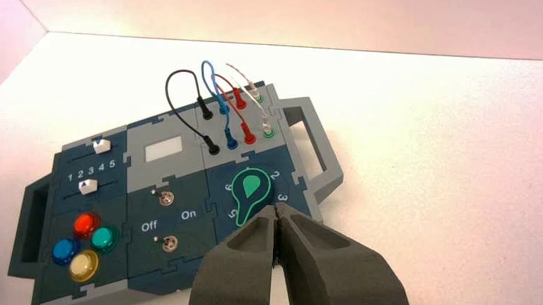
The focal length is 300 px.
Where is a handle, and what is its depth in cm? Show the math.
Position in the image: (28, 236)
Edges: (21, 277), (38, 180)
Apparent size = sqrt((38 - 21)^2 + (277 - 180)^2) = 98 px
True size ≈ 12.2 cm
Distance from the camera = focal length * true size / apparent size = 300 * 12.2 / 98 = 37.3 cm
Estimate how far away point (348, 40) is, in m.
0.447
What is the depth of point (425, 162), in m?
0.393
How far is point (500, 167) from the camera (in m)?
0.372
